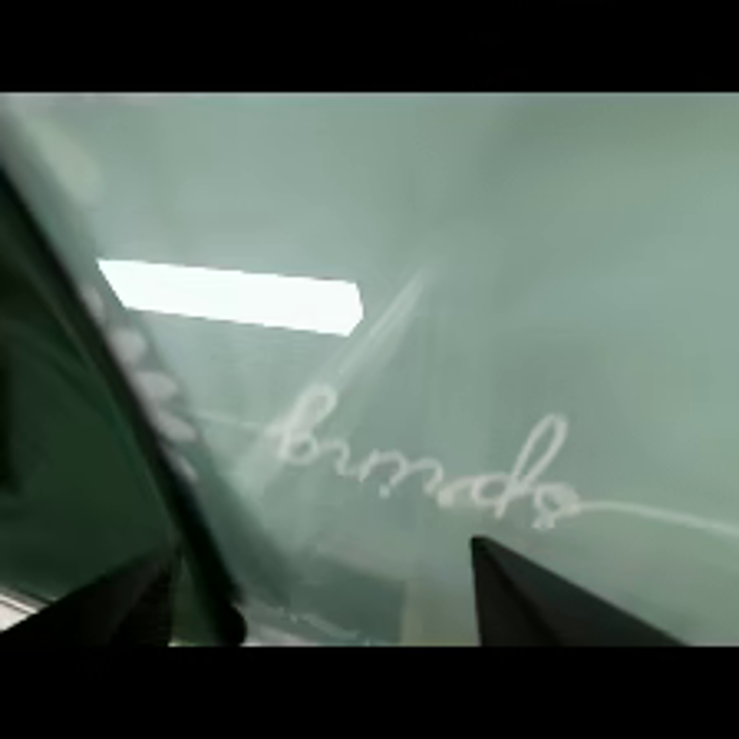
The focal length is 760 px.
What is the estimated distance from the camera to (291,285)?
22.7cm

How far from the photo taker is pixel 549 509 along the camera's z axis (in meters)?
0.237

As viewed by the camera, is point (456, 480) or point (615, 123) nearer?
point (615, 123)

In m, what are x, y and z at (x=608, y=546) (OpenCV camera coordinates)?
(0.089, 0.042, 0.235)

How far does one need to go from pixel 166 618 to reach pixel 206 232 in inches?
4.57

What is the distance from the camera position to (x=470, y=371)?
8.51 inches

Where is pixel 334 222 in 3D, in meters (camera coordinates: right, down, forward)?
(0.004, -0.051, 0.206)

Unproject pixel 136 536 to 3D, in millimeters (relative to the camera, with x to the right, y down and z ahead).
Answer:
(-96, 65, 393)

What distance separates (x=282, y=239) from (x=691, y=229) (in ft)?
0.352

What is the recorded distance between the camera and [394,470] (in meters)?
0.261

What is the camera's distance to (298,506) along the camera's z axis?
30.6cm

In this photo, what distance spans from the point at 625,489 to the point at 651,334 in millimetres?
54

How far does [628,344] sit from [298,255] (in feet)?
0.307

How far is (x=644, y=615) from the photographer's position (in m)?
0.250

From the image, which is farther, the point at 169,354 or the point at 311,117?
the point at 169,354

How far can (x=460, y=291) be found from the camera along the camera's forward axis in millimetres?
201

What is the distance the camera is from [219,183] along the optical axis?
217mm

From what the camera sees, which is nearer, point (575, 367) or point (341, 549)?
point (575, 367)

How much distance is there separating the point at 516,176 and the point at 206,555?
25.8 cm

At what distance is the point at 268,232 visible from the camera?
0.220 m

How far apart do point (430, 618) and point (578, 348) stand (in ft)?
0.537
